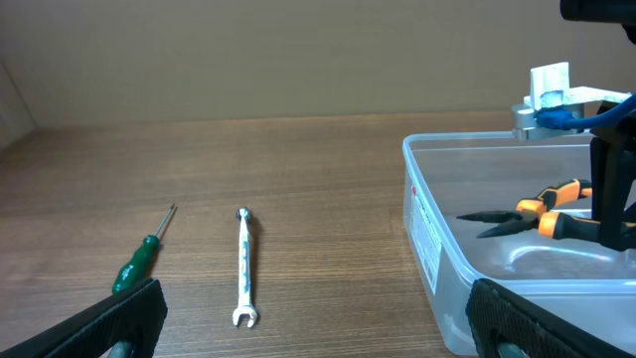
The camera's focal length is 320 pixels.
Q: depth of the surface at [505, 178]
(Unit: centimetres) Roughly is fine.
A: 34 centimetres.
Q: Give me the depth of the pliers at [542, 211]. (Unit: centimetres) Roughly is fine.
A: 27 centimetres.
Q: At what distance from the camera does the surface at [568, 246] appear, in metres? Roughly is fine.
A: 0.32 metres.
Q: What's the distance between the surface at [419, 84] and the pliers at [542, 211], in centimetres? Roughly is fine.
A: 38 centimetres.
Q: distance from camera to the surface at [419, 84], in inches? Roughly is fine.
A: 23 inches.
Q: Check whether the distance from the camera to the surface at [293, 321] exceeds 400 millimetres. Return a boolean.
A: False
